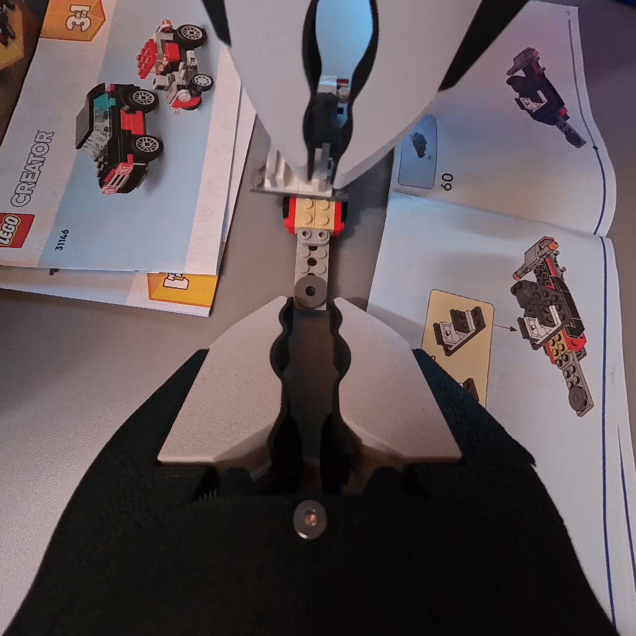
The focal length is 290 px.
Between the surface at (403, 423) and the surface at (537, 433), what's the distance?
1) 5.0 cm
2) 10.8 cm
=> 2
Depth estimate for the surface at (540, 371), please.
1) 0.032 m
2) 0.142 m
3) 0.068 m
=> 2
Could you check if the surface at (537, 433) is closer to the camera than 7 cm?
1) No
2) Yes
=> 1
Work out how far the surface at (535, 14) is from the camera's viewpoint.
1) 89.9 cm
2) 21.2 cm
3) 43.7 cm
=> 2
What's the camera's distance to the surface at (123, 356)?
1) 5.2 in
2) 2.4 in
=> 1
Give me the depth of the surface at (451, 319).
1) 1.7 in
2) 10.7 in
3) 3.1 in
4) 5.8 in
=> 4
